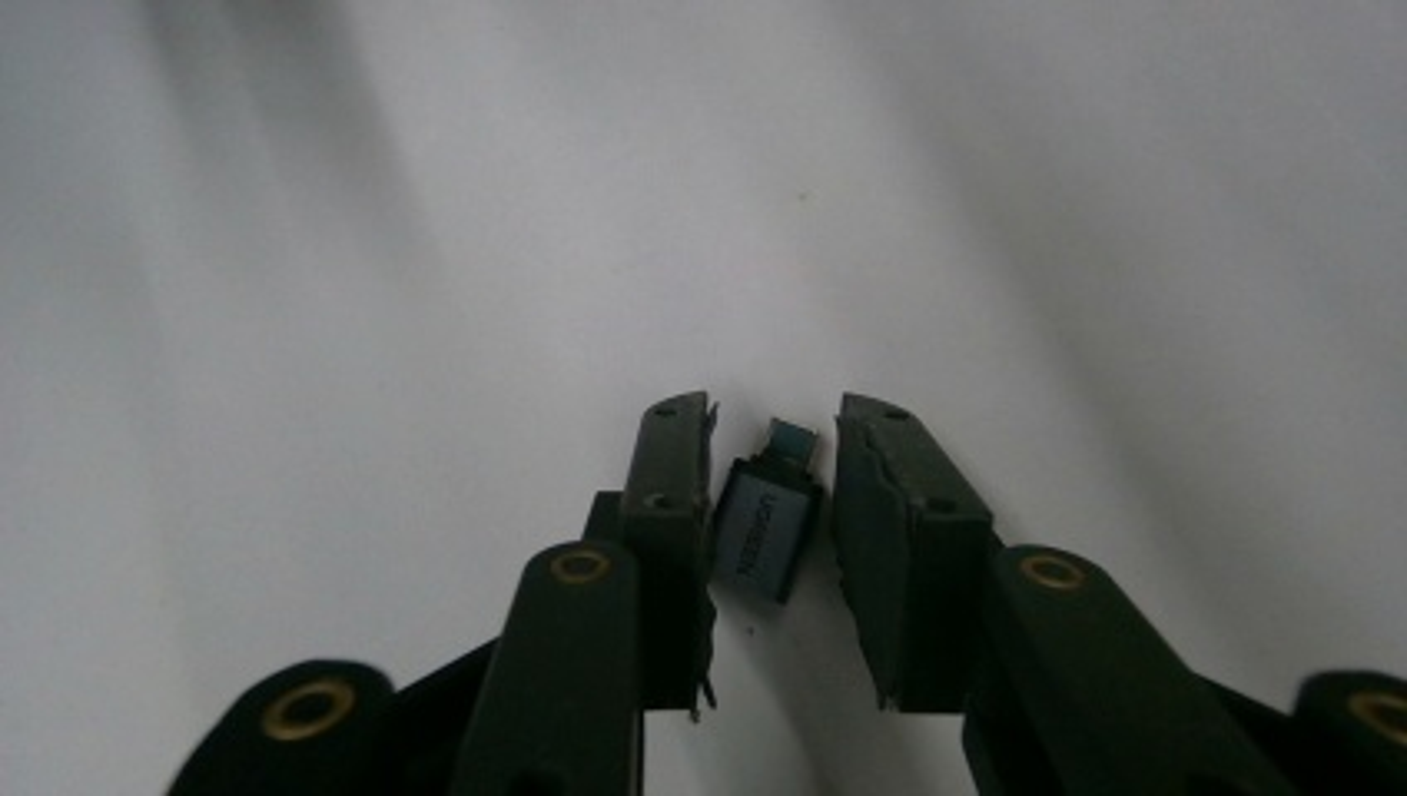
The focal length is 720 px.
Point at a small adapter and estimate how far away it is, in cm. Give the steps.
Position in the image: (768, 505)
Edges: (741, 581), (798, 428)
Size in the image = √((798 − 741)² + (581 − 428)²) = 163 px
Real size ≈ 2.5 cm
Depth = focal length × real size / size in the image = 720 × 2.5 / 163 = 11.0 cm
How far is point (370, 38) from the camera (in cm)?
14.8
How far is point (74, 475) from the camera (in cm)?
12.8
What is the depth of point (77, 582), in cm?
12.3
